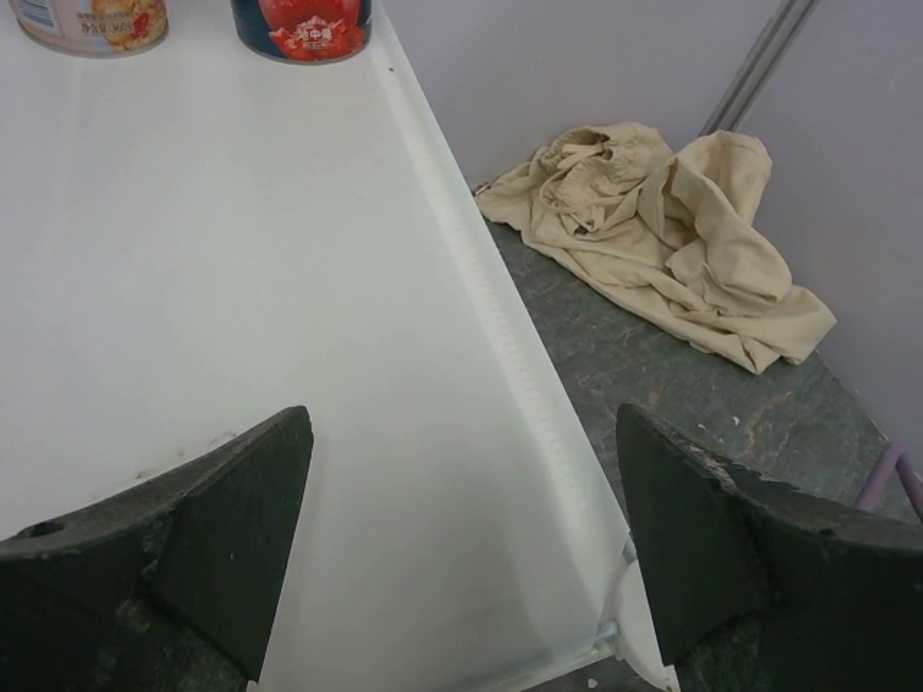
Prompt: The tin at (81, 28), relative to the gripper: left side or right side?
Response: Left

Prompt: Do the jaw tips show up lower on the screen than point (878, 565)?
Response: No

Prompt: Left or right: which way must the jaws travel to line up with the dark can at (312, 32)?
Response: Left

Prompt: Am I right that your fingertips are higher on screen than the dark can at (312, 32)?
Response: No

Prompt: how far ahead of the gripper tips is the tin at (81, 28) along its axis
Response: 19.0 cm

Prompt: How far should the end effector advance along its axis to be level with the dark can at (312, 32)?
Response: 21.7 cm

